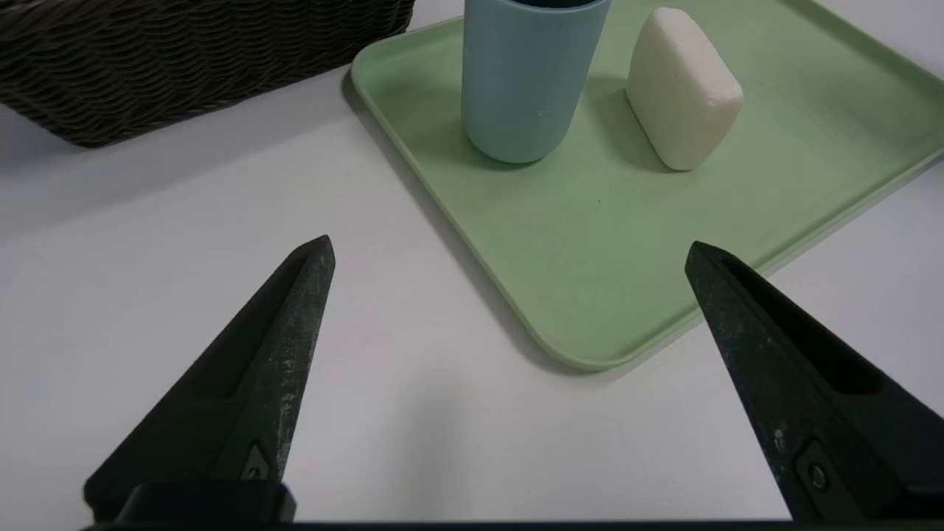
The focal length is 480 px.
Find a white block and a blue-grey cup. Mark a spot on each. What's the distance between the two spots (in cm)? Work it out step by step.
White block: at (683, 87), depth: about 26.4 cm
Blue-grey cup: at (532, 37), depth: about 21.1 cm
Difference across the image: about 9.1 cm
Depth difference = 26.4 - 21.1 = 5.3 cm
Distance = sqrt(difference across the image^2 + depth difference^2) = sqrt(9.1^2 + 5.3^2) = 10.5 cm
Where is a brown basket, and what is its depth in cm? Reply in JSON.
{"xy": [119, 65], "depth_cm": 23.8}
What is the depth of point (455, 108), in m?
0.315
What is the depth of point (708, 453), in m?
0.215
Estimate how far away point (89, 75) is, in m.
0.235
